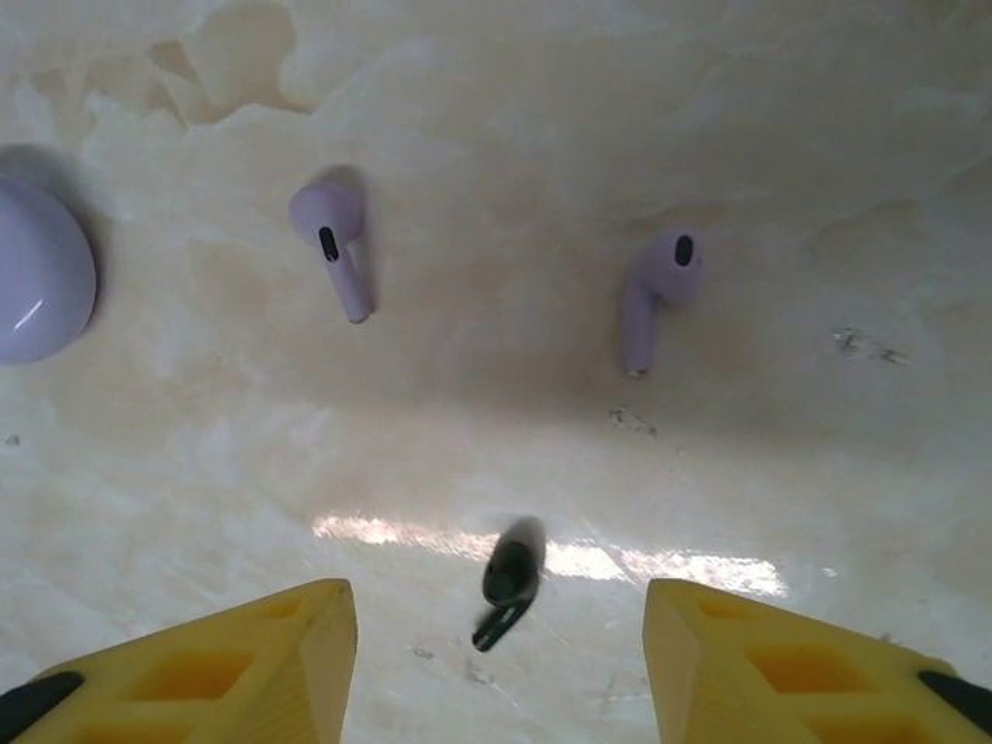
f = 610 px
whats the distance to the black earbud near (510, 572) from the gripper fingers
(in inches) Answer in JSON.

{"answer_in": 2.0}

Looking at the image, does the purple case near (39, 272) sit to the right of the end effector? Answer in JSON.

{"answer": false}

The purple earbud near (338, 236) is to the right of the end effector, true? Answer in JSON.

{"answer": false}

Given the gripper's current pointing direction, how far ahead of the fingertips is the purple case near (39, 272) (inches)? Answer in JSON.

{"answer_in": 3.0}

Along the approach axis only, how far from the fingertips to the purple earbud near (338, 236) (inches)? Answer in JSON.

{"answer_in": 2.8}

